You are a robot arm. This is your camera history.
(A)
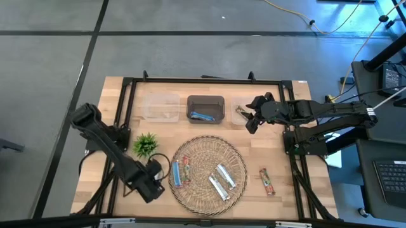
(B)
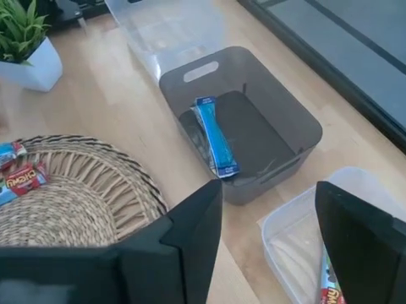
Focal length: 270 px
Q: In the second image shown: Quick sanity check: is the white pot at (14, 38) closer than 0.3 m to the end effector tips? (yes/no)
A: No
